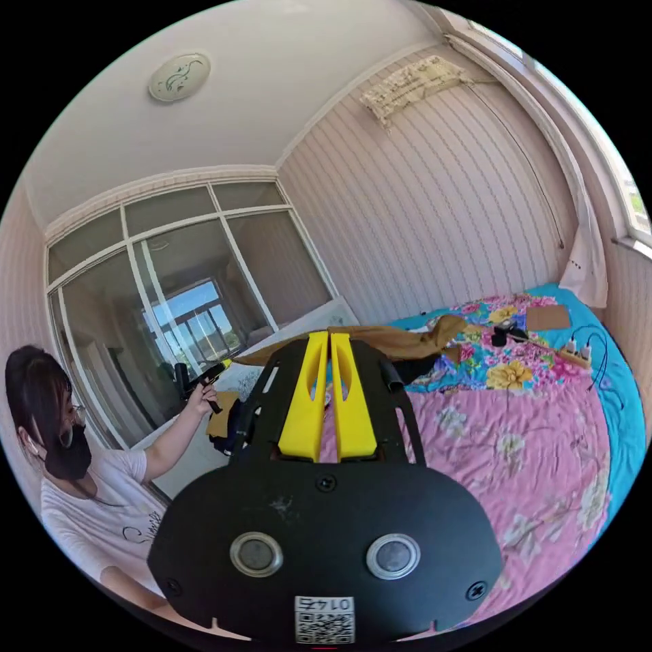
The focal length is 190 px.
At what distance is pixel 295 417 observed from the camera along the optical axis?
6.7cm

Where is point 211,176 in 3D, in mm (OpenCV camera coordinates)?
(-1265, -1667, 1510)

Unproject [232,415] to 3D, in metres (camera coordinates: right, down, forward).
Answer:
(-0.567, 0.531, 0.997)

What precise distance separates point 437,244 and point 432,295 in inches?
19.59

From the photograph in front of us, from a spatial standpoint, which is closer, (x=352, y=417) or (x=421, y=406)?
(x=352, y=417)

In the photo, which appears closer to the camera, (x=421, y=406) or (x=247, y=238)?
(x=421, y=406)

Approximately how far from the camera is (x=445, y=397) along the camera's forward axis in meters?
0.76

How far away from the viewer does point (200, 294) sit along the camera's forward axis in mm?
1514

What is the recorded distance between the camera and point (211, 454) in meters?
1.36

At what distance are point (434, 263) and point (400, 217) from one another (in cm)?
54.0

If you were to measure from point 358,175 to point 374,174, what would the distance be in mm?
182

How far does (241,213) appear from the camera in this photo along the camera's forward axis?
1798 mm

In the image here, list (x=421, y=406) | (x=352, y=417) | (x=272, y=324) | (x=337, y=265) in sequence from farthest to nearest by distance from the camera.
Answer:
(x=337, y=265) → (x=272, y=324) → (x=421, y=406) → (x=352, y=417)

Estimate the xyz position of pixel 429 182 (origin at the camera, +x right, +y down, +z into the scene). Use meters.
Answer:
(0.917, -1.285, 1.278)

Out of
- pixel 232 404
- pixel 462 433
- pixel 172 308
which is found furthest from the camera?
pixel 172 308

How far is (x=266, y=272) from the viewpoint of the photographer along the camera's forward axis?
1.98m

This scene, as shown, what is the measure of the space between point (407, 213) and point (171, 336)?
236.6 cm

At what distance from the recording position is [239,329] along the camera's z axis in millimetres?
1714

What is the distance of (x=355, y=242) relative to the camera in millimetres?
1992

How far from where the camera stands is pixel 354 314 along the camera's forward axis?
2414 millimetres

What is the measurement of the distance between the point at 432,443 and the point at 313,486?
0.79 m

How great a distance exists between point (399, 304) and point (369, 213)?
3.319 ft

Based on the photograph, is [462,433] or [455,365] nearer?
[462,433]
